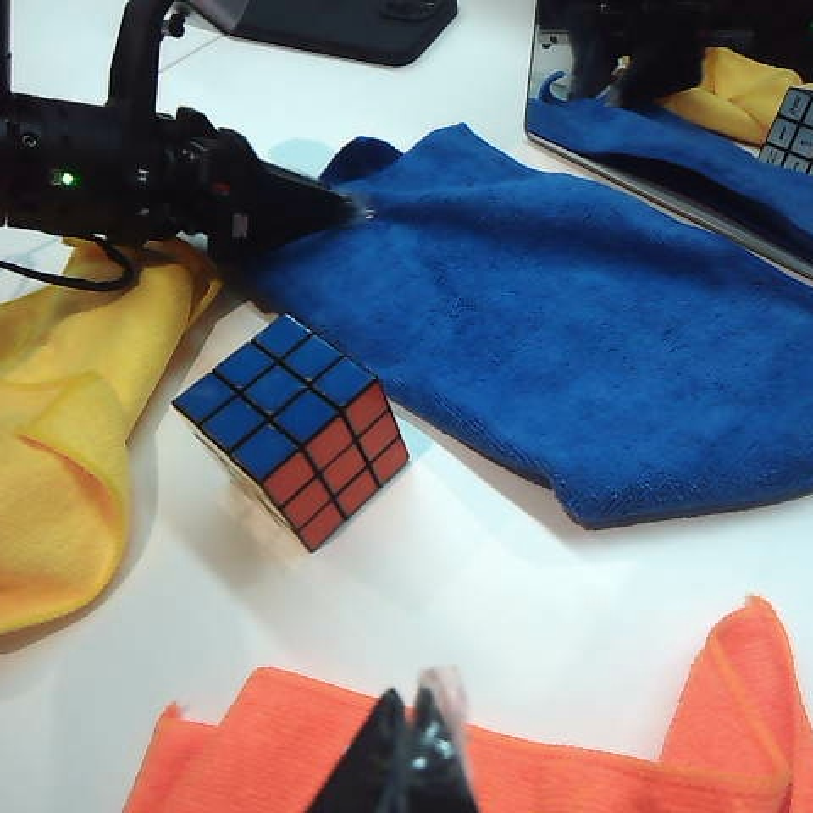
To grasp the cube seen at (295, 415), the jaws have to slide left.
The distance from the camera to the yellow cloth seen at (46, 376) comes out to 355 mm.
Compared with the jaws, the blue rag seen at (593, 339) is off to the right.
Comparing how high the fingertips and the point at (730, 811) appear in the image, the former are higher.
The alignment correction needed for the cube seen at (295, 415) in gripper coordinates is 63 mm left and 67 mm down.
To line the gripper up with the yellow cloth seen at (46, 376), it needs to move 197 mm left.
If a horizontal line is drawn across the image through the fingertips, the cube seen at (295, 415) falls above it.
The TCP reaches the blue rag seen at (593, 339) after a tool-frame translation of 53 mm right, 75 mm down and 250 mm forward.
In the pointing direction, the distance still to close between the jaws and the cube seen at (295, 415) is 171 mm.
